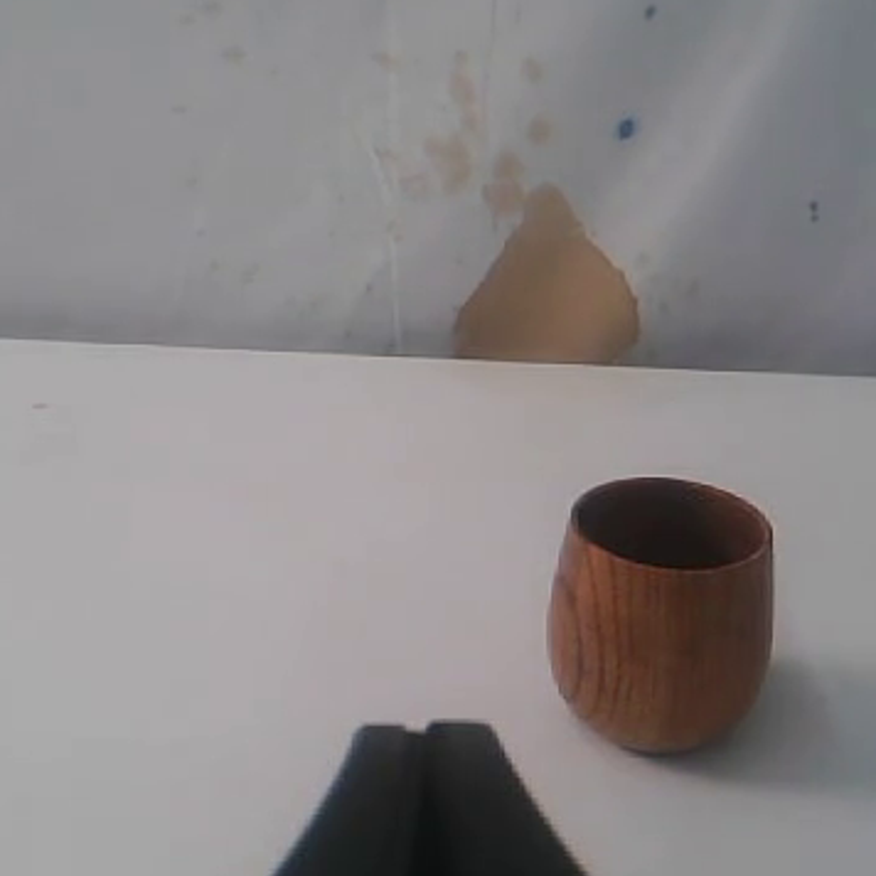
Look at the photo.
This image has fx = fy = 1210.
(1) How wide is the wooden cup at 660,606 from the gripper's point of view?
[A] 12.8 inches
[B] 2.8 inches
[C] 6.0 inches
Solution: B
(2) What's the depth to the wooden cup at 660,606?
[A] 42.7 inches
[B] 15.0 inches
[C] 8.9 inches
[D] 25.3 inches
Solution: B
